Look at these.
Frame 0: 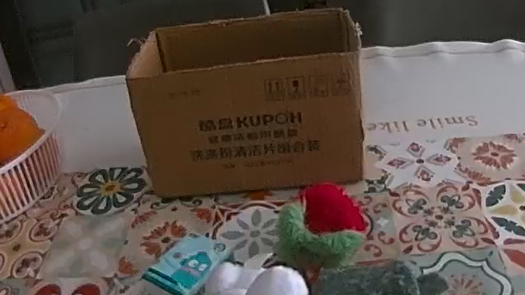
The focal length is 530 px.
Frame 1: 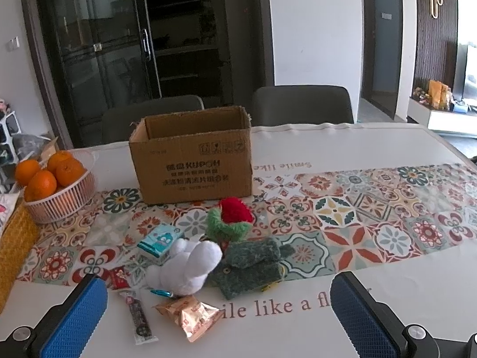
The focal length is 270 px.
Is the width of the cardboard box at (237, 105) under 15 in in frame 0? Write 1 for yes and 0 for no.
1

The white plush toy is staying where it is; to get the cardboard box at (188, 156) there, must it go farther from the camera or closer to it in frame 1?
Closer.

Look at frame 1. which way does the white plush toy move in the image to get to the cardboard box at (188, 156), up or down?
Up.

